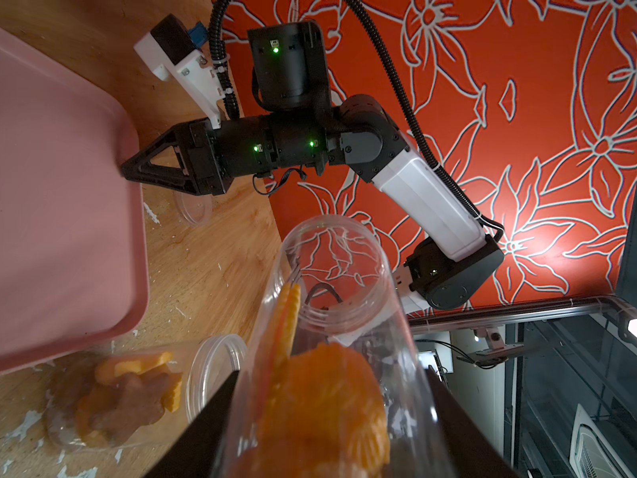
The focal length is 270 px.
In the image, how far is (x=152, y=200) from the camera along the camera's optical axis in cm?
32.1

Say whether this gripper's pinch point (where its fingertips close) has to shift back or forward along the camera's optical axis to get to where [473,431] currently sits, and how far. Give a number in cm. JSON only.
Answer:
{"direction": "back", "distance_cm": 2.6}

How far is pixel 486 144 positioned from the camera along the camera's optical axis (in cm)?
66.0

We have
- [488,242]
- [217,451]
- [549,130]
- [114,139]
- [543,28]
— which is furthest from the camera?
[549,130]

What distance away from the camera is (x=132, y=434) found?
0.210m

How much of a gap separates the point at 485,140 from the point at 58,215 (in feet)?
2.616

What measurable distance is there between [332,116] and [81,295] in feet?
0.900

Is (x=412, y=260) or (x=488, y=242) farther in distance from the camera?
(x=412, y=260)

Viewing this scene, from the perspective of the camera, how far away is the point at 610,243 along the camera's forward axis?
2.338 ft

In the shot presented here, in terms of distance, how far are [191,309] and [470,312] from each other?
828mm

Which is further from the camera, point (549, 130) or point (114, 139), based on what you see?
point (549, 130)

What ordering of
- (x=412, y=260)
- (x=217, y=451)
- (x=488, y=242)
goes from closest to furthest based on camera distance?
(x=217, y=451) → (x=488, y=242) → (x=412, y=260)

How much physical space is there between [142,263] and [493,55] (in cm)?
78.1

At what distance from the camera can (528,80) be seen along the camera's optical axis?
1.954ft

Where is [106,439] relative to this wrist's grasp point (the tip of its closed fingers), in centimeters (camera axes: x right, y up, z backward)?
(-15.5, -8.6, -10.4)

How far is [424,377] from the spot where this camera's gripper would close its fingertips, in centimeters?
4.1

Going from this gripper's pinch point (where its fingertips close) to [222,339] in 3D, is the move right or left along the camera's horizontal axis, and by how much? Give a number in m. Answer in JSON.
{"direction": "left", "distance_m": 0.075}

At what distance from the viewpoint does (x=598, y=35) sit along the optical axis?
54.7 centimetres

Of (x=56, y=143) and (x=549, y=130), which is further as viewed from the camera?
(x=549, y=130)

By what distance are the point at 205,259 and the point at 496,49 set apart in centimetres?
73.9

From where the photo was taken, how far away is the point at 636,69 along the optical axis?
560mm

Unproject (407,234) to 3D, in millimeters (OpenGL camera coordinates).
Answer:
(264, 12, -778)

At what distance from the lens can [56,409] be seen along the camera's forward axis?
0.205 m

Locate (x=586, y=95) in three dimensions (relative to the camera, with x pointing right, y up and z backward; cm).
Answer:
(62.7, 31.4, -59.1)

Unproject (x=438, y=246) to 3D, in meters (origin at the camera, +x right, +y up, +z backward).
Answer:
(0.182, -0.011, -0.399)

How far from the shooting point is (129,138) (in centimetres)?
29.7
